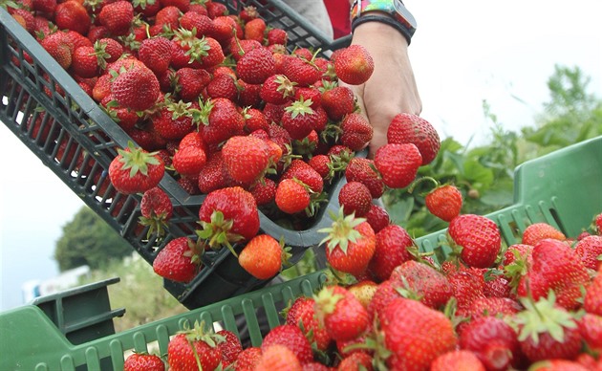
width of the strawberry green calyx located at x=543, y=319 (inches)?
1.1 inches, roughly.
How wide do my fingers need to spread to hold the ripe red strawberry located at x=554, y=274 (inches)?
About 1.3 inches across.
